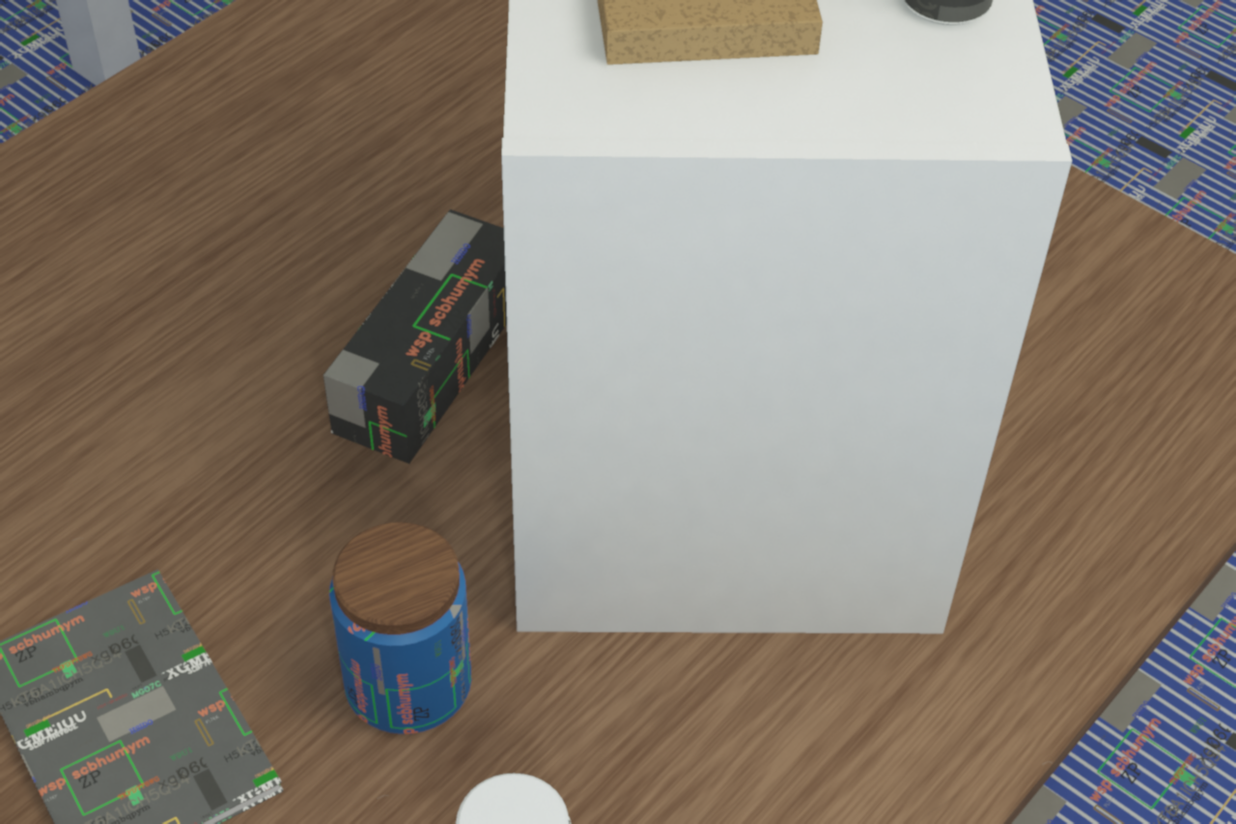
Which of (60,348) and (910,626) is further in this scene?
(60,348)

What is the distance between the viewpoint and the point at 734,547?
1.295 metres

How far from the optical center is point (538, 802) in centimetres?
111.9

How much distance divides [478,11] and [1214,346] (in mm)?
742

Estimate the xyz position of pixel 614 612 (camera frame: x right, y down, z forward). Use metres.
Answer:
(-0.002, 0.141, 1.353)

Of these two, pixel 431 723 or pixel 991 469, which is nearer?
pixel 431 723

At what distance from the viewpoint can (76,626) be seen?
53.15 inches

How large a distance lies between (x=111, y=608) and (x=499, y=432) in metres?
0.320

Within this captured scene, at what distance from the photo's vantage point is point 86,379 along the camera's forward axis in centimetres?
151.3

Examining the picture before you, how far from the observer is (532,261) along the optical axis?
108.5cm

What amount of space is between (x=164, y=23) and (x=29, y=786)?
71.48 inches

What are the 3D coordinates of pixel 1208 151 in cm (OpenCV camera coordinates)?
(84.0, -37.2, 274.2)

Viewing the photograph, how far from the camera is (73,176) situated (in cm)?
166.2

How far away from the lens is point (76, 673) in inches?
52.17

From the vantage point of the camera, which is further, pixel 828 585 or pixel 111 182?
pixel 111 182

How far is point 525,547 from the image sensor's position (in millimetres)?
1293

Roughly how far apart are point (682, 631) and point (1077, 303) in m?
0.468

